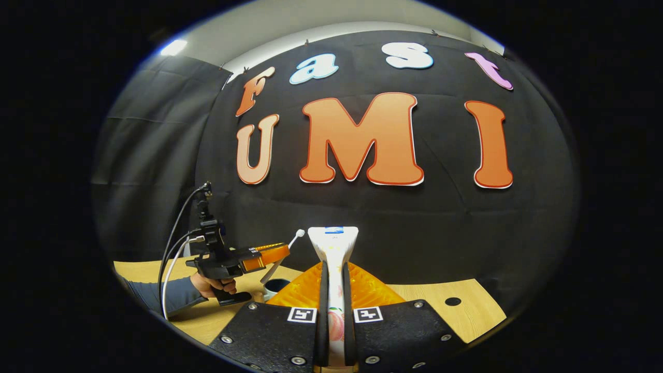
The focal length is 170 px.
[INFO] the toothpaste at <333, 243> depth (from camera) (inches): 5.8
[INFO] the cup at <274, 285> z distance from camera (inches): 13.3
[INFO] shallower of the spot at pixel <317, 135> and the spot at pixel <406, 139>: spot at pixel <406, 139>
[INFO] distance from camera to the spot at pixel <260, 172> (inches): 23.4
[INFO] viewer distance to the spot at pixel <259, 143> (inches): 23.7
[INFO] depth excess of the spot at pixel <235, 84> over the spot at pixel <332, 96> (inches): 10.1
